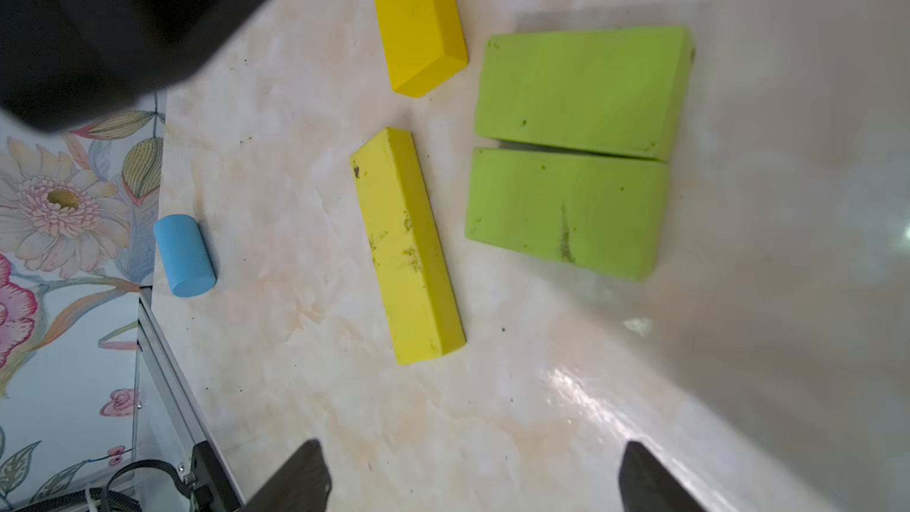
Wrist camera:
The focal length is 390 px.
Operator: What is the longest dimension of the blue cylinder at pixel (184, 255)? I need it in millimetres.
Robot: About 63 mm
